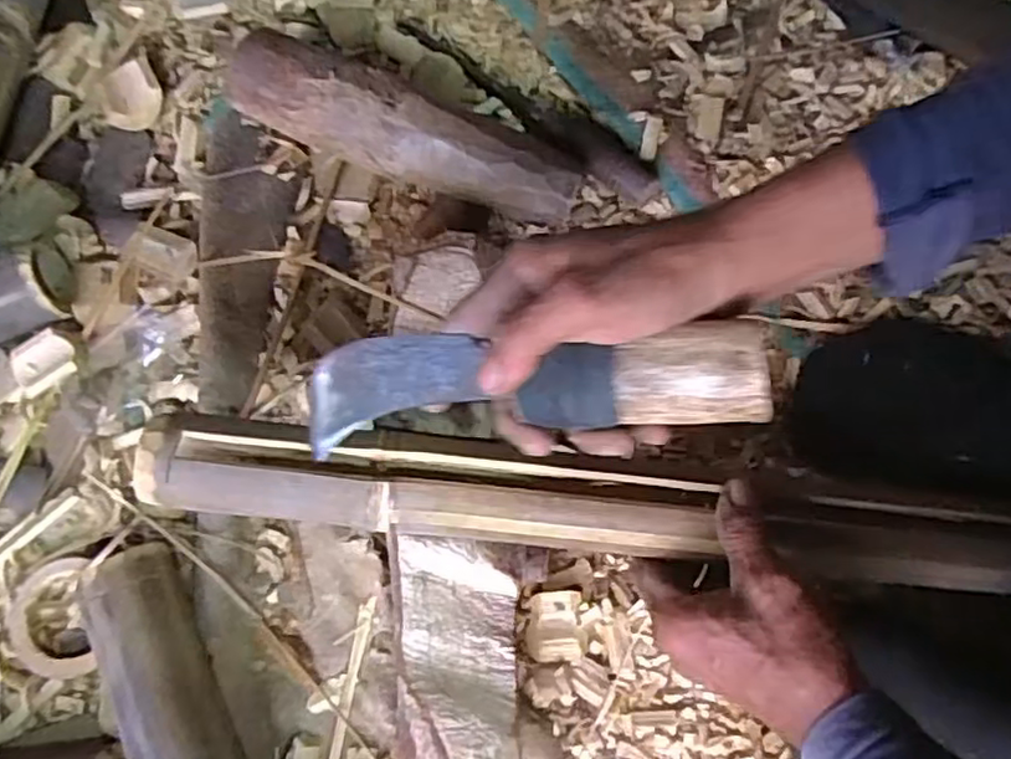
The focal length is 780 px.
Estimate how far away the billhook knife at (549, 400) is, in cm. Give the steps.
Edge pixels: (308, 400), (768, 362)
Actual size across the line of sight: about 21.8 cm
Size in the image = sqrt((768 - 308)^2 + (400 - 362)^2) = 462 px
Depth = focal length * actual size / size in the image = 780 * 21.8 / 462 = 36.8 cm
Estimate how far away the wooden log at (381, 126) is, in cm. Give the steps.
Edge pixels: (226, 58), (576, 201)
Actual size across the line of sight: about 26.6 cm
Size in the image = sqrt((576 - 226)^2 + (201 - 58)^2) = 378 px
Depth = focal length * actual size / size in the image = 780 * 26.6 / 378 = 54.9 cm
